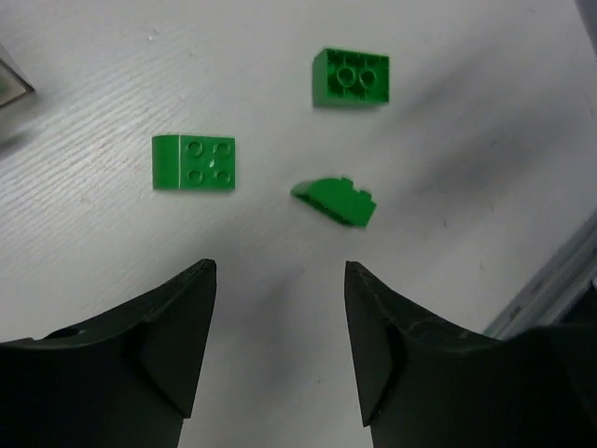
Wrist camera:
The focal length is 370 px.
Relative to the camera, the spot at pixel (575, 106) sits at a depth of 13.2 in.
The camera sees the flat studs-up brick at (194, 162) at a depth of 8.3 in.
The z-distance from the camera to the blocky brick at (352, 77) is 9.3 in.
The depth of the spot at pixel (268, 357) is 10.1 in.
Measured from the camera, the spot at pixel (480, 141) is 11.9 in away.
